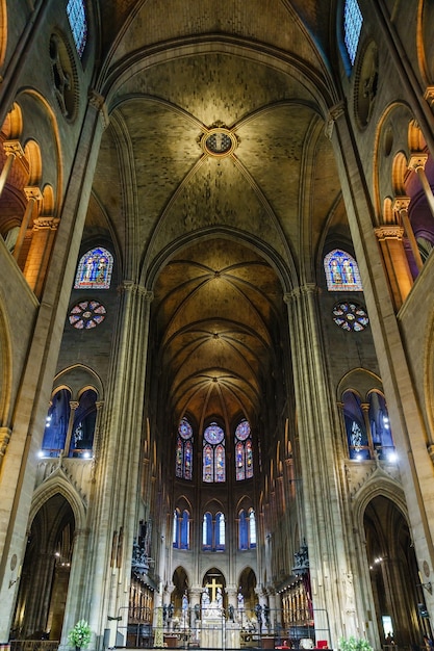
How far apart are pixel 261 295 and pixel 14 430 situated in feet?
74.2

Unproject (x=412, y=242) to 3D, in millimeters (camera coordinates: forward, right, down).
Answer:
(11945, 4693, -1985)

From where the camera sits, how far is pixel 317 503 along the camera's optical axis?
19.2 metres

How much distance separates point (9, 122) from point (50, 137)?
162 centimetres

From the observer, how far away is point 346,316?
23.9 m

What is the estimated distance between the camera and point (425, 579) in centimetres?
970

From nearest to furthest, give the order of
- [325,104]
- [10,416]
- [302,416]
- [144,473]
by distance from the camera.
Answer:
[10,416] < [325,104] < [302,416] < [144,473]

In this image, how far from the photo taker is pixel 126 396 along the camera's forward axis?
69.0 feet

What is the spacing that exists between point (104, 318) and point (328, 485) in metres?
12.6

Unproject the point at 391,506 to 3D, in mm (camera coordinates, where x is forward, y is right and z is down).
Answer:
(23938, 8404, 8729)

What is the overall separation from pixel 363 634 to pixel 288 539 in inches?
399

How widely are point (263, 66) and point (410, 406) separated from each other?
16.0 m

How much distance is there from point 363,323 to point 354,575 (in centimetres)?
1090

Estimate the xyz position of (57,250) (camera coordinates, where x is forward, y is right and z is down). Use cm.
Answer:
(1245, -398, -189)

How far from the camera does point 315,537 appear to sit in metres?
18.9

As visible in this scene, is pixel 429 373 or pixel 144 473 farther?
pixel 144 473

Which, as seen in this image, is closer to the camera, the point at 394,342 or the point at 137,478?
the point at 394,342

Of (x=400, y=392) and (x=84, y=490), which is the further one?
(x=84, y=490)

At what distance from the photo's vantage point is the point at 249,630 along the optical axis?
84.2 ft

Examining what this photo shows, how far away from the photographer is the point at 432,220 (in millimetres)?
19578

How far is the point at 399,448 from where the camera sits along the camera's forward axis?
10.7 meters

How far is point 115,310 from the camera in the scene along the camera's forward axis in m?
24.0

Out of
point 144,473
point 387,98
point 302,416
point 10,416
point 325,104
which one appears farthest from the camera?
point 144,473
